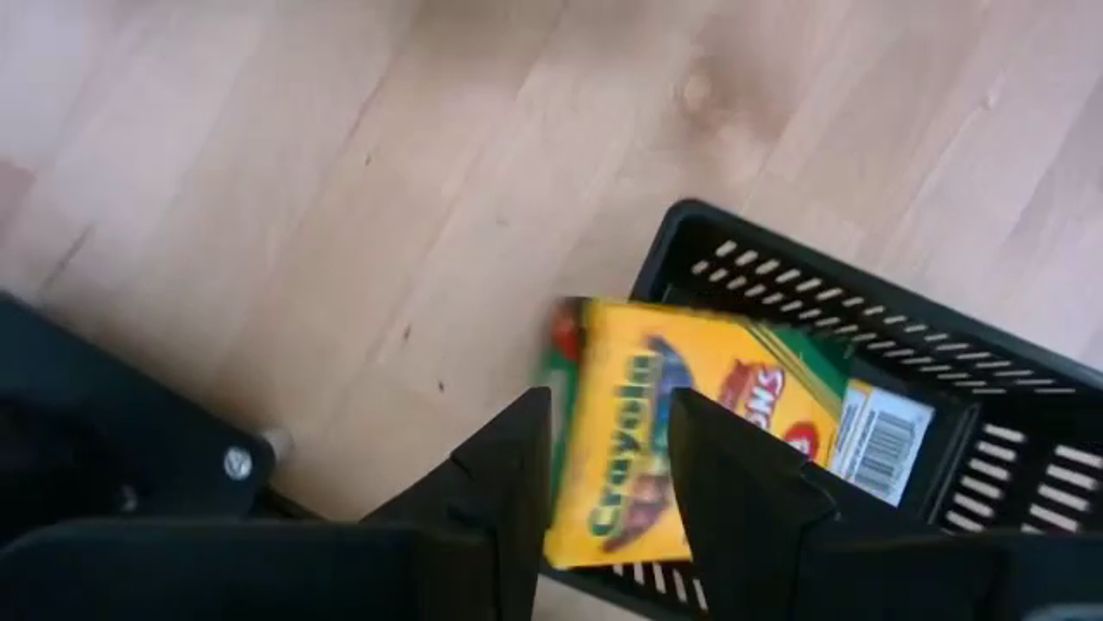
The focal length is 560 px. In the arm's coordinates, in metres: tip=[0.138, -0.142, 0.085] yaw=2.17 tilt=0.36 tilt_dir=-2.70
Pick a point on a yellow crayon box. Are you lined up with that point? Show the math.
Yellow crayon box: at (616, 406)
Going straight down, the gripper lands at: (582, 385)
Error right in the image ~ 0.010 m
Error up in the image ~ -0.007 m
Image right, in the arm's axes = (cos(yaw), sin(yaw)) = (cos(2.17), sin(2.17)) = (-0.564, 0.826)
Image up, in the arm's axes = (-sin(yaw), cos(yaw)) = (-0.826, -0.564)
Move = error right * image right + error up * image up = 0.010 * (-0.564, 0.826) + (-0.007) * (-0.826, -0.564) = (0.000, 0.012) m
New position = tip + move = (0.138, -0.142) + (0.000, 0.012) = (0.138, -0.130) m
Length of the move = sqrt(0.000**2 + 0.012**2) = 0.012 m
Lined up (within 0.02 m)? 0.012 < 0.02, so yes
